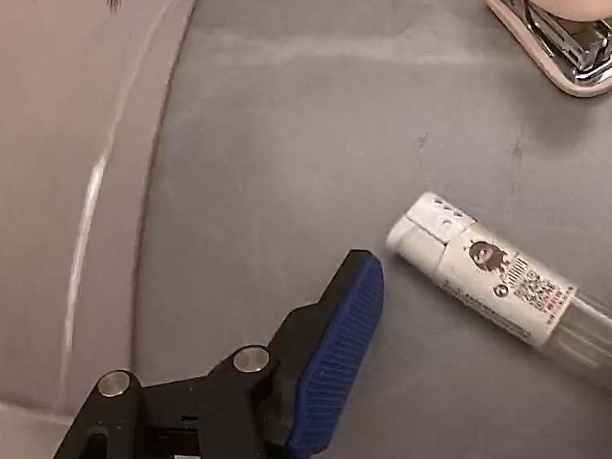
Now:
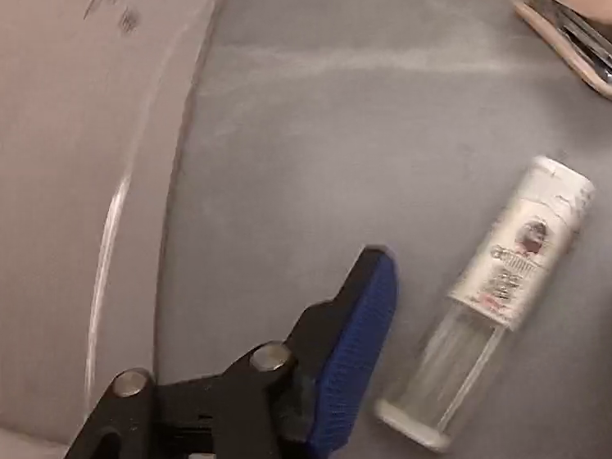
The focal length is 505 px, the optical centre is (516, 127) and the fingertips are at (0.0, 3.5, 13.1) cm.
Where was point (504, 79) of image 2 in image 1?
[469, 72]
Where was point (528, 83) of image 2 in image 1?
[493, 76]
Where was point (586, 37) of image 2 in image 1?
[551, 32]
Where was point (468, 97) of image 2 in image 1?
[432, 89]
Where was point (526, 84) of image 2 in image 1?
[490, 77]
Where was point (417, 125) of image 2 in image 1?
[380, 116]
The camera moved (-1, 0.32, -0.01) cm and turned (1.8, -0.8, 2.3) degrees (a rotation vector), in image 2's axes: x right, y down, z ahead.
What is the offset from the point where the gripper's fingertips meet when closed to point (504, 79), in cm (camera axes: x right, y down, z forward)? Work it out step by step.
Match in image 1: (469, 72)
Lens distortion: small
Corrected for the turn = (469, 72) rotated by (-1.8, 0.8, -2.3) degrees = (474, 90)
Disparity in x = 474 − 504 = -30 px
Pixels from centre = 474 − 516 = -42 px
Depth = (focal length × move right − pixels from centre × move ahead) / disparity = (505 × (-1) − (-42) × (-0.01)) / (-30) = (-505 − 0.42) / (-30) = -505.42 / (-30) = 16.8 cm
Right of the camera = (x − centre x) × depth / focal length = (504 − 516) × 16.8 / 505 = -0.4 cm
Down from the camera = (y − centre y) × depth / focal length = (79 − 127) × 16.8 / 505 = -1.6 cm
From the fingertips = (right, down, depth) − fingertips = (-0.4, -1.6, 16.8) − (0.0, 3.5, 13.1) = (-0.4, -5.1, 3.7) cm
If I closed now, would that point be between the fingertips? no
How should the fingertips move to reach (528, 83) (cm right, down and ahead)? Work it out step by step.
Match in image 1: (493, 76)
Lens distortion: small
Corrected for the turn = (493, 76) rotated by (-1.8, 0.8, -2.3) degrees = (498, 93)
Disparity in x = 498 − 528 = -30 px
Pixels from centre = 498 − 516 = -18 px
Depth = (focal length × move right − pixels from centre × move ahead) / disparity = (505 × (-1) − (-18) × (-0.01)) / (-30) = (-505 − 0.18) / (-30) = -505.18 / (-30) = 16.8 cm
Right of the camera = (x − centre x) × depth / focal length = (528 − 516) × 16.8 / 505 = 0.4 cm
Down from the camera = (y − centre y) × depth / focal length = (83 − 127) × 16.8 / 505 = -1.5 cm
From the fingertips = (right, down, depth) − fingertips = (0.4, -1.5, 16.8) − (0.0, 3.5, 13.1) = (0.4, -5.0, 3.7) cm
If I closed now, would that point be between the fingertips? no
